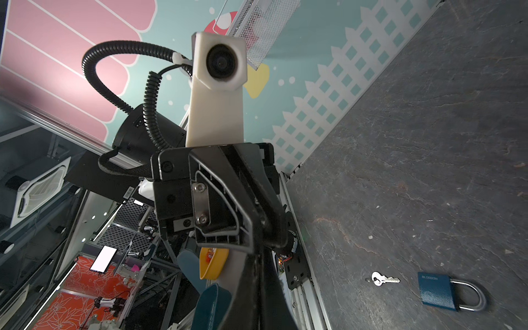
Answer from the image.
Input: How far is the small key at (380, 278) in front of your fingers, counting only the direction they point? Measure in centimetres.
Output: The axial distance from the jaws to the small key at (380, 278) is 13.1 cm.
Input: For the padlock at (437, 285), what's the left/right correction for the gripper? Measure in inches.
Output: Seen from the wrist camera, the padlock at (437, 285) is offset from the fingertips by 9.5 in right.
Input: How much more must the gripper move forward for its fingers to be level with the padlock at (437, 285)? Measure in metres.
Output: The axial distance from the jaws to the padlock at (437, 285) is 0.086 m.
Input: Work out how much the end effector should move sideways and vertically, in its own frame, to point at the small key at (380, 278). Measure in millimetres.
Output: In gripper coordinates, pointing the fingers straight at the small key at (380, 278) calls for a shift of 209 mm right and 227 mm down.
